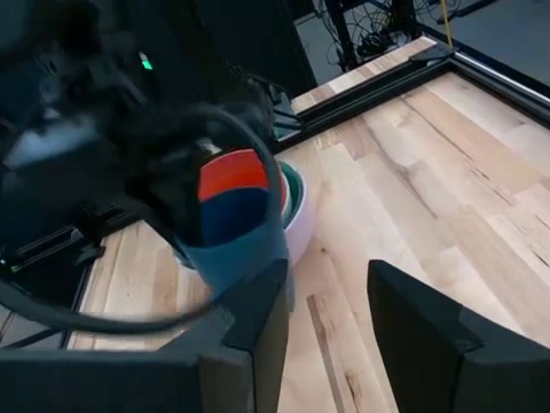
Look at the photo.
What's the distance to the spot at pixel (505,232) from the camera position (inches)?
14.9 inches, roughly.

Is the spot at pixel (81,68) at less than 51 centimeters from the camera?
yes

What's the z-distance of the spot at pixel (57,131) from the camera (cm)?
About 19.1 centimeters from the camera.

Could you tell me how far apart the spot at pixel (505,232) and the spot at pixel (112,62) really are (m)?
They're about 0.388 meters apart.

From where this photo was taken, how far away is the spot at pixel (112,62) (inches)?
The spot at pixel (112,62) sits about 8.3 inches away.

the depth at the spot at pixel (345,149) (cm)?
About 61.0 centimeters.

